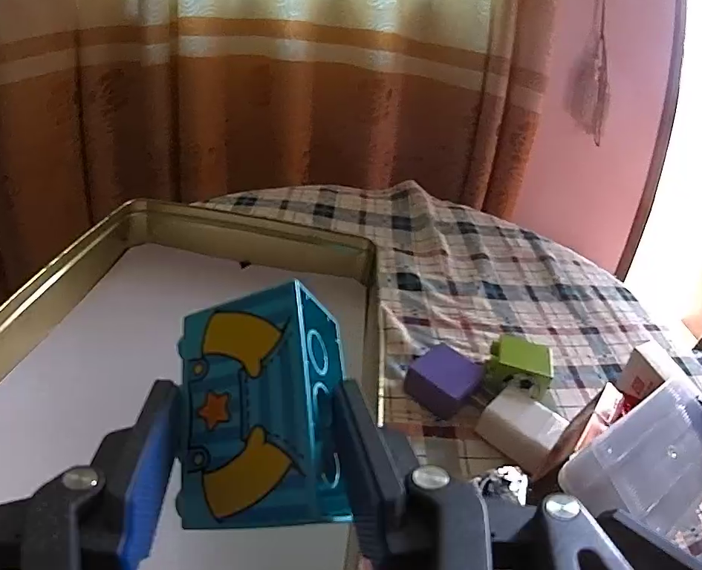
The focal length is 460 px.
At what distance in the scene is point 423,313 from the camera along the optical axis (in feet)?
1.164

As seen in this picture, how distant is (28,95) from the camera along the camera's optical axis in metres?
0.528

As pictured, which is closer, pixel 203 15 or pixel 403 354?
pixel 403 354

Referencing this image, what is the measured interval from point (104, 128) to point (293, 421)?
74.6cm

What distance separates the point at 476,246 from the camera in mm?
455

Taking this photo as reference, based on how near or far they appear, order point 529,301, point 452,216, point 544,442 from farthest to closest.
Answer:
point 452,216, point 529,301, point 544,442

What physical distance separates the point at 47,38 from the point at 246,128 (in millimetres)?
369

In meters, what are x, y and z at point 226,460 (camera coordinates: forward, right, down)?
(0.101, -0.029, 0.043)

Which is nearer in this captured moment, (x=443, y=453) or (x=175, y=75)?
(x=443, y=453)

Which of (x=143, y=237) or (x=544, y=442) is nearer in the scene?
(x=544, y=442)

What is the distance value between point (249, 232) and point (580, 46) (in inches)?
34.36

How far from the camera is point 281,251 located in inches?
13.69

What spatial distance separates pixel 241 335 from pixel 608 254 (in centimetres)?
122.1

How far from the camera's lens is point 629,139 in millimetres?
913

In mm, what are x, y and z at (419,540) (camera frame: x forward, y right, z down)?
(71, 14, 45)

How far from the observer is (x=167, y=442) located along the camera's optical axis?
0.096 meters

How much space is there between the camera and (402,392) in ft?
0.911

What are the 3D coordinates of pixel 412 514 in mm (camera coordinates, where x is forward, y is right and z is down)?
(77, 13, 42)

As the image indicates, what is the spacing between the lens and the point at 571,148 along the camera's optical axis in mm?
904

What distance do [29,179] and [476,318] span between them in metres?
0.691

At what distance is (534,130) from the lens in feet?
2.320

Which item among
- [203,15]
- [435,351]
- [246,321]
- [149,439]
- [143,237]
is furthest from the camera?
[203,15]

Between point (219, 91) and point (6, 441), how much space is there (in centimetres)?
63.8
